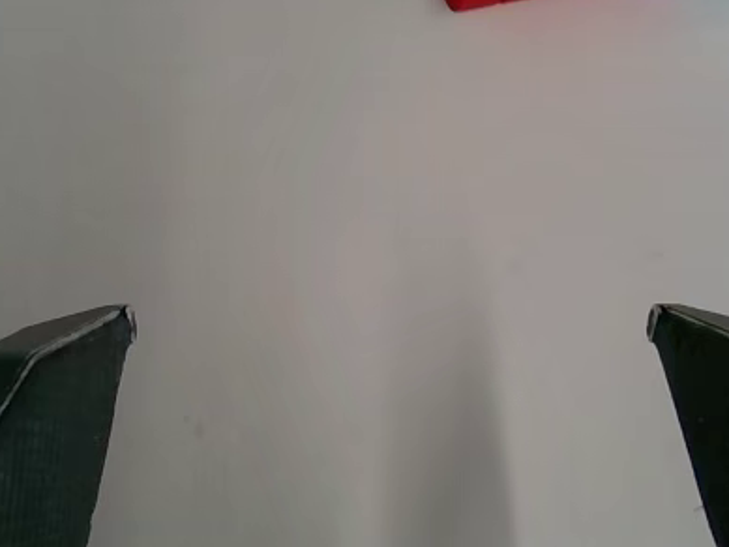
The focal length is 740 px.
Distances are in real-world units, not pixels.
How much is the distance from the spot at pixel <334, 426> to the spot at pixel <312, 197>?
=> Around 0.047m, point to point.
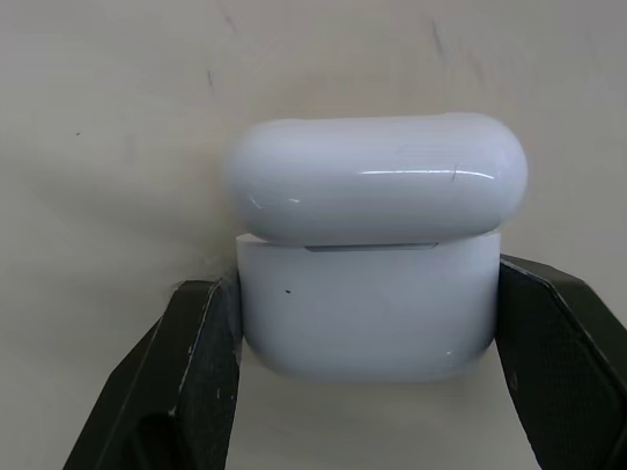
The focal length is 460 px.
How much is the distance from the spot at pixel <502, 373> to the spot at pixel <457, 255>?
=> Around 0.032m, point to point.
